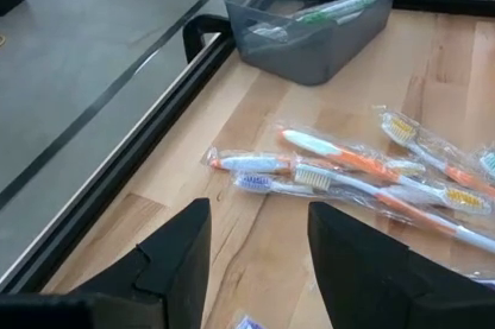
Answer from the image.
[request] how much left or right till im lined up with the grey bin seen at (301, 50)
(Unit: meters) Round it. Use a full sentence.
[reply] The lateral offset of the grey bin seen at (301, 50) from the gripper fingertips is 0.07 m right.
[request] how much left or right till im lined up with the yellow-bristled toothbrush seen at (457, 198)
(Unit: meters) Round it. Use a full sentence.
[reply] The lateral offset of the yellow-bristled toothbrush seen at (457, 198) from the gripper fingertips is 0.17 m right.
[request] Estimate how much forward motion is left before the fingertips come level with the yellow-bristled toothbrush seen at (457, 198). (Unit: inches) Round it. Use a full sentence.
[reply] Looking down the gripper's axis, the fingertips are behind the yellow-bristled toothbrush seen at (457, 198) by 6 in.
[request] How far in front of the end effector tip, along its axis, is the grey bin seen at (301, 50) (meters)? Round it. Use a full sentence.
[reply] Measured along the approach axis, the fingertips are short of the grey bin seen at (301, 50) by 0.32 m.
